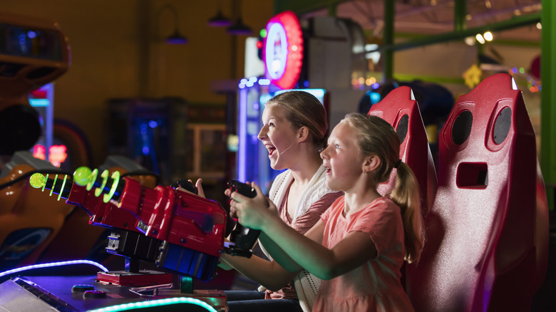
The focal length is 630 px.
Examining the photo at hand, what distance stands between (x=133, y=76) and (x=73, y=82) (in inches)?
48.3

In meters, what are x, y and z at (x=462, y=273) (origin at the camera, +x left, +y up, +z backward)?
(-0.46, -0.30, -1.58)

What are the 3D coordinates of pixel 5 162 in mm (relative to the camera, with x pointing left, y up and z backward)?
(1734, -43, -3982)

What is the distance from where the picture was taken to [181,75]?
43.0 feet

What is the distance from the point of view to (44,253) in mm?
3047

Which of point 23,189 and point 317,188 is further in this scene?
point 23,189

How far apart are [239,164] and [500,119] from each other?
4.87 metres

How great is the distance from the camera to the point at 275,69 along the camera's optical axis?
5.43m

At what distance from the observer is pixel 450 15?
12.9 meters

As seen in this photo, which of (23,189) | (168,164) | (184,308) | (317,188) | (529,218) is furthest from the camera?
(168,164)

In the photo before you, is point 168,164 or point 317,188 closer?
point 317,188

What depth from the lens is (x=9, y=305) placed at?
1.37 m

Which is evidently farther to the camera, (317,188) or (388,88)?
(388,88)

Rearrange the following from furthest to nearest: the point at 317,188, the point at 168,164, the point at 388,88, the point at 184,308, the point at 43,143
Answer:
the point at 168,164
the point at 43,143
the point at 388,88
the point at 317,188
the point at 184,308

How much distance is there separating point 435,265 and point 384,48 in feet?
17.5

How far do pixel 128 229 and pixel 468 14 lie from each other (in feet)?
38.4

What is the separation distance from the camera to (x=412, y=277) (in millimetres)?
1752

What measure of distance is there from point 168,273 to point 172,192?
0.42 m

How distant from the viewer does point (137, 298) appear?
4.26 feet

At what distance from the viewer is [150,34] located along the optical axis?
42.0 ft

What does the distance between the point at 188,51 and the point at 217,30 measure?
80 centimetres

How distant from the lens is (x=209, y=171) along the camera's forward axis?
13062mm

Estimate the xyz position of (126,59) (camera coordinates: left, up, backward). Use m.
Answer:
(3.04, 1.94, -12.56)
